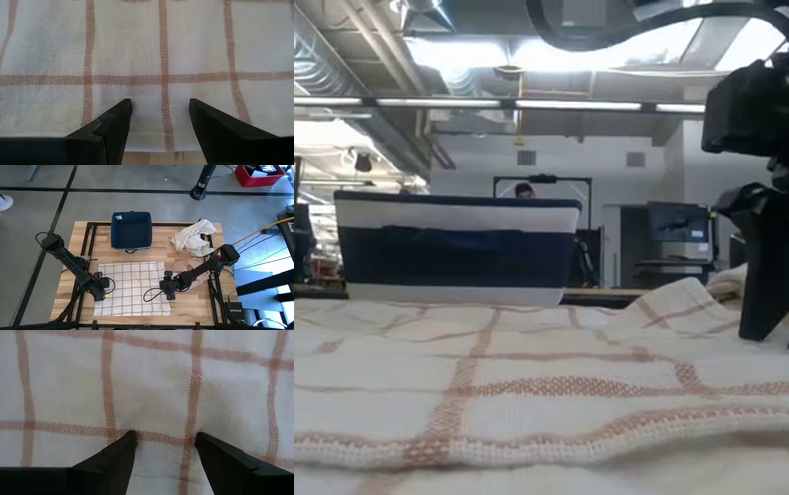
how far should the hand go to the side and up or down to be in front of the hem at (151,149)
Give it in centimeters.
left 0.7 and down 2.7
